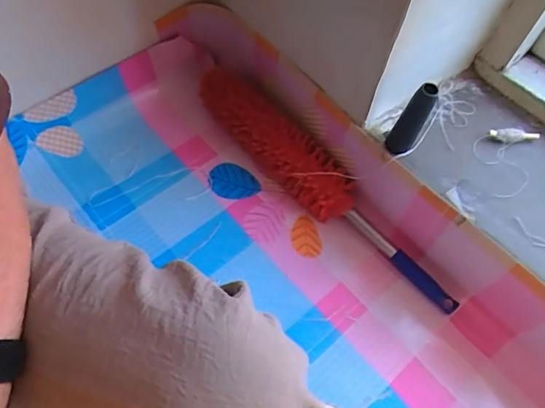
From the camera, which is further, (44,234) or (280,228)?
(280,228)

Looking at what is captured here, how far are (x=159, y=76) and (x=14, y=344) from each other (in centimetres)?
65.9

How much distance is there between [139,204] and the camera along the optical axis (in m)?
0.772

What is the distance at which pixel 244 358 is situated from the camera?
8.80 inches

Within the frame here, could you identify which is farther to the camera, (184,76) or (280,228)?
(184,76)

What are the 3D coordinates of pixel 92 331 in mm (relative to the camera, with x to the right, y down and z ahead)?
(-94, 66, 237)

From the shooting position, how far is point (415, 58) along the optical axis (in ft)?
1.752

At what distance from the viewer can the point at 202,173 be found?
0.795m

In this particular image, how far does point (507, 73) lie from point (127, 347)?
0.621m

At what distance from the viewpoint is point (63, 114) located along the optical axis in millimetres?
760

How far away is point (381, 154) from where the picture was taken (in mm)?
623

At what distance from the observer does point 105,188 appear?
773 mm

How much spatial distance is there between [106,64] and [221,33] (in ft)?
0.667

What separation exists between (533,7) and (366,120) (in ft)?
0.796

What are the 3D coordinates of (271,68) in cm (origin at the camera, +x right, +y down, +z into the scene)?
(-0.2, -24.1, 81.0)

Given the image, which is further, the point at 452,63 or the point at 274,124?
the point at 274,124

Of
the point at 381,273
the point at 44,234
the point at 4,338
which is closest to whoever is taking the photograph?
the point at 4,338

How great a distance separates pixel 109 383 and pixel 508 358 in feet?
1.984

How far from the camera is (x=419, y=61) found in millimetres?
544

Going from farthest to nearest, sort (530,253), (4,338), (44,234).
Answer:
(530,253) > (44,234) > (4,338)

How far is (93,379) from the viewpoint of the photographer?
231mm

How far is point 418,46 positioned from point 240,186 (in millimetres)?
393

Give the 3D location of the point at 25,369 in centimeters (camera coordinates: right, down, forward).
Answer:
(-13.3, 8.9, 24.6)
